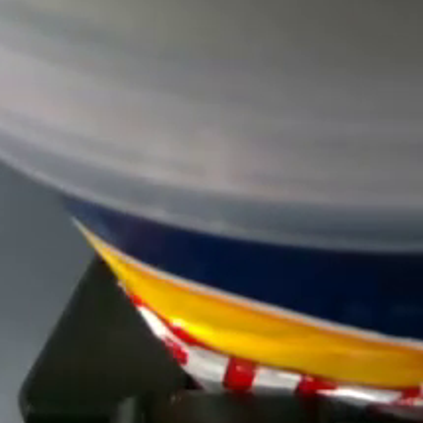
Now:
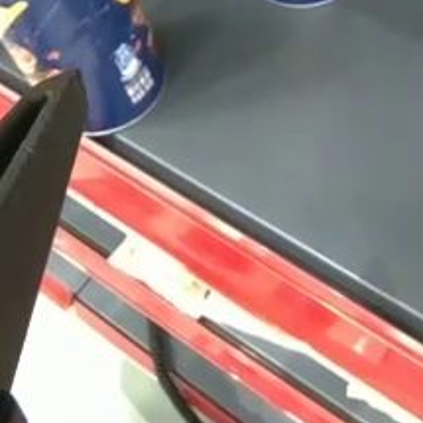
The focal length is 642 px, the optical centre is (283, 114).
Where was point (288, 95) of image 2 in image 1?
out of view
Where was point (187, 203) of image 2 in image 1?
out of view
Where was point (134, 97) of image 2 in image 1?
out of view
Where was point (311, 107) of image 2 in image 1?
out of view
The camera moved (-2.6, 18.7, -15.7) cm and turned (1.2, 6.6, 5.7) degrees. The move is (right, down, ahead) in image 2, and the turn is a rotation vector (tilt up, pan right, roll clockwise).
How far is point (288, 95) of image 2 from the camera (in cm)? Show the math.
In image 1: out of view, so can't triangulate
Depth ≈ 32.3 cm
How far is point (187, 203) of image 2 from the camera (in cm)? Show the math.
In image 1: out of view, so can't triangulate
Depth ≈ 29.1 cm
